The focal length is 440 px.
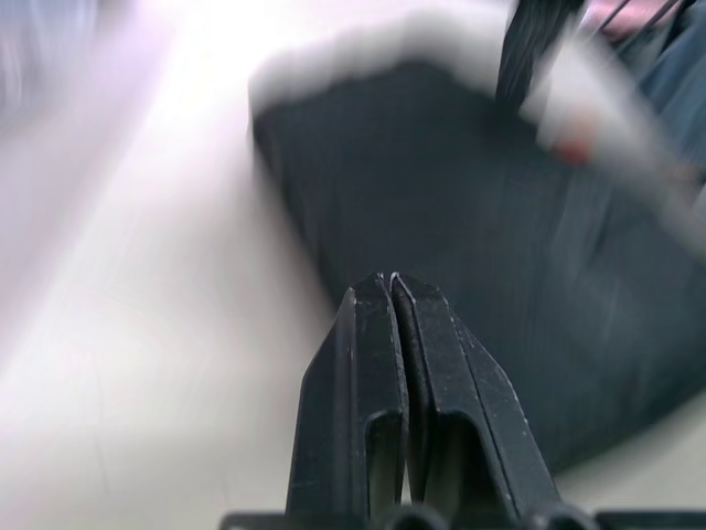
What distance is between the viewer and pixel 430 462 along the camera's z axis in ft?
0.21

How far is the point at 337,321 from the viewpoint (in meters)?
0.08

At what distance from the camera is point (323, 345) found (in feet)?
0.23

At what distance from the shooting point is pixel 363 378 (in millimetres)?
62

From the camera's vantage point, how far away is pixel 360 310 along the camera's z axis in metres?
0.07

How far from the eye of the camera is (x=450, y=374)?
6.4 cm

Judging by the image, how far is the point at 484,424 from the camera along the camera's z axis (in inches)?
2.28

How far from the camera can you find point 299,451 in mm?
56

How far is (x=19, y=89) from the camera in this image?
12.84 inches

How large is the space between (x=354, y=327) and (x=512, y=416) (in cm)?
2.6

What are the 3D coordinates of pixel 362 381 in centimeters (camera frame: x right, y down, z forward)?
(0.2, 1.6, 6.1)

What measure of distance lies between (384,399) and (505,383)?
1.9 cm

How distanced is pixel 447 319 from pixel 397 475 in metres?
0.03

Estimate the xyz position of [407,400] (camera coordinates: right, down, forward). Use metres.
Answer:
(0.008, 0.019, 0.061)

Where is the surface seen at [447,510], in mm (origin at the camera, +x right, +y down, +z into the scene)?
(14, 35, 62)
